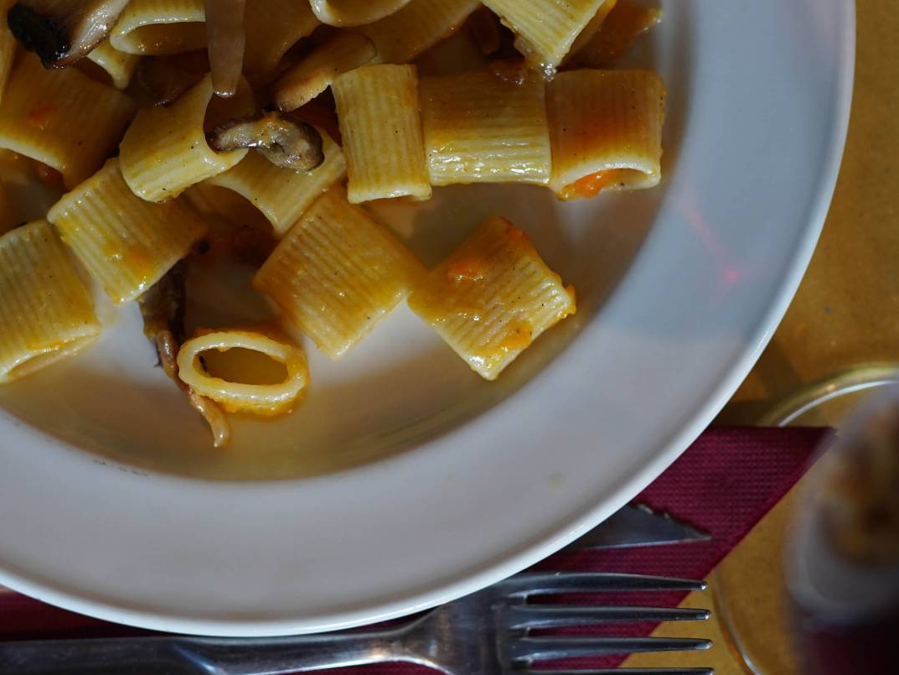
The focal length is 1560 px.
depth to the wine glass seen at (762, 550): 36.1 cm
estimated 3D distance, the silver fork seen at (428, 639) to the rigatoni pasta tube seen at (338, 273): 8.4 cm
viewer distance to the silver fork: 34.9 cm
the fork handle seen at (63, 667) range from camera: 35.0 cm
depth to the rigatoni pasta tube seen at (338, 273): 33.9 cm
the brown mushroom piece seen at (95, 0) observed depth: 32.2 cm
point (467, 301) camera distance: 33.6 cm
